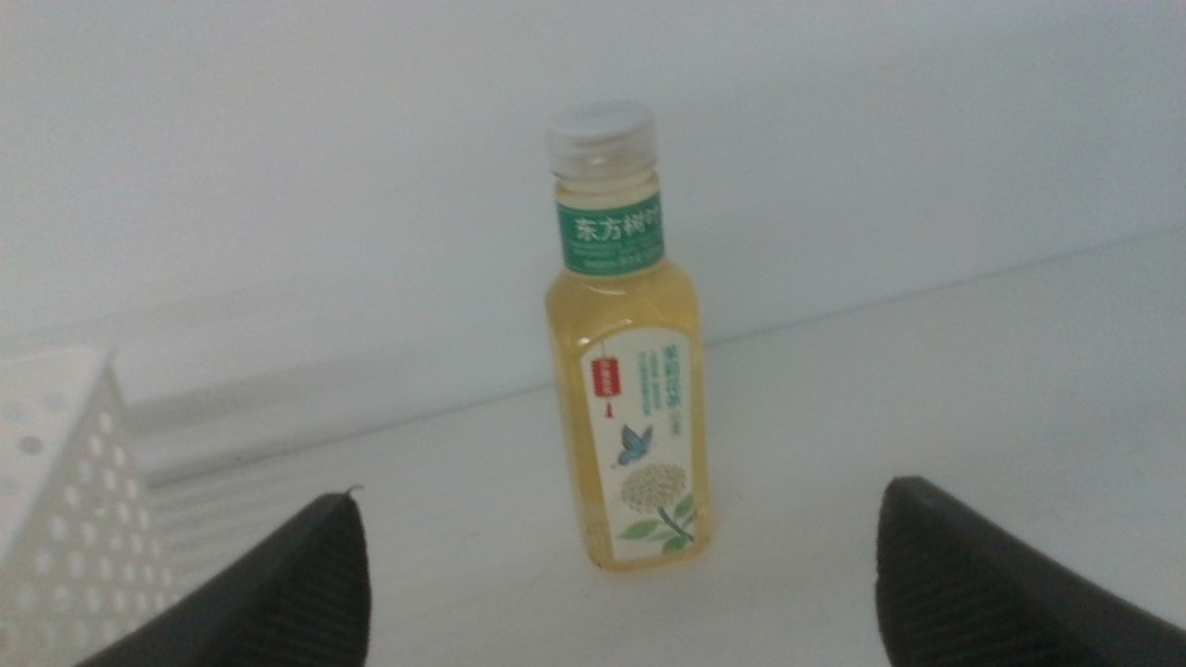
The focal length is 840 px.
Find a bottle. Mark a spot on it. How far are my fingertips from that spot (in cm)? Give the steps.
Where the fingertips would meet: pixel (622, 552), depth ≈ 11.9 cm
Bottle: pixel (629, 373), depth ≈ 33.6 cm
Ahead = object depth - fingertip depth = 33.6 - 11.9 = 21.7 cm
Right of the fingertips ≈ 1.0 cm
Down from the fingertips ≈ -1.5 cm
Straight-line distance = √(ahead² + right² + down²) = √(21.7² + 1.0² + (-1.5)²) = 21.8 cm
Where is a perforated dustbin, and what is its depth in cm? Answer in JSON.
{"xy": [56, 501], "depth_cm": 28.4}
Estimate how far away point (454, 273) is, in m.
0.49
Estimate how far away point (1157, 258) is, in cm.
59.0
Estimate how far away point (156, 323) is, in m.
0.45
